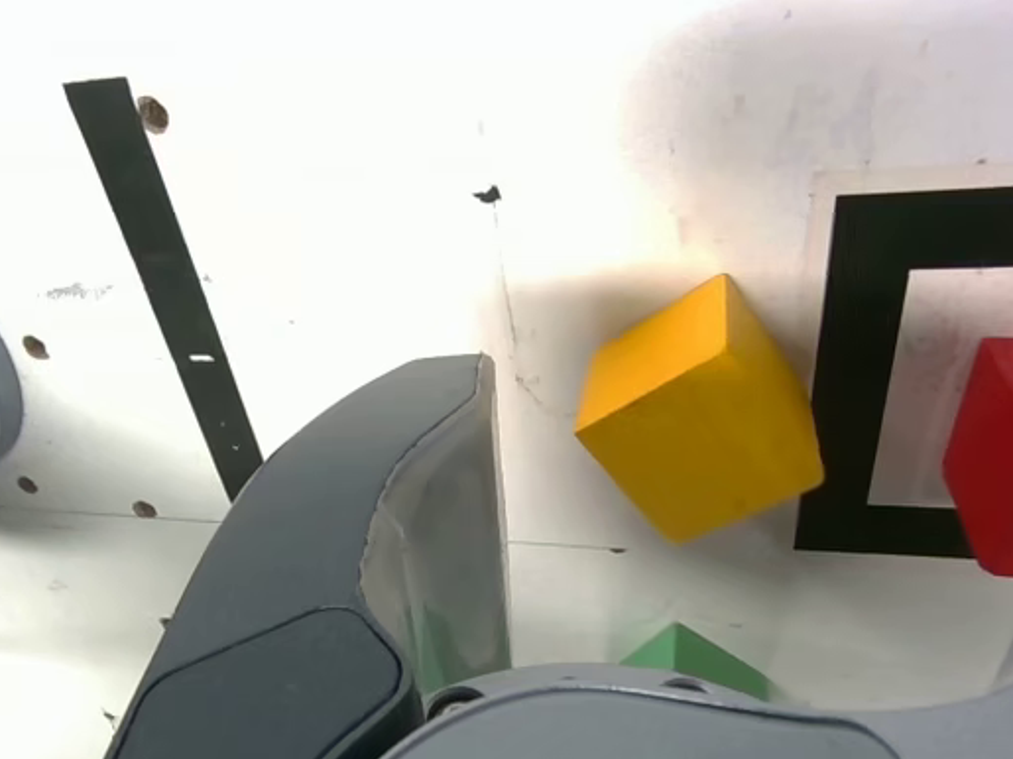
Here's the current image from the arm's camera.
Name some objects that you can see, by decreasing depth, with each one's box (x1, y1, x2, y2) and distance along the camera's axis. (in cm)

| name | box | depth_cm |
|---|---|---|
| green block | [622, 623, 773, 700] | 25.2 |
| yellow cube | [576, 275, 824, 541] | 16.6 |

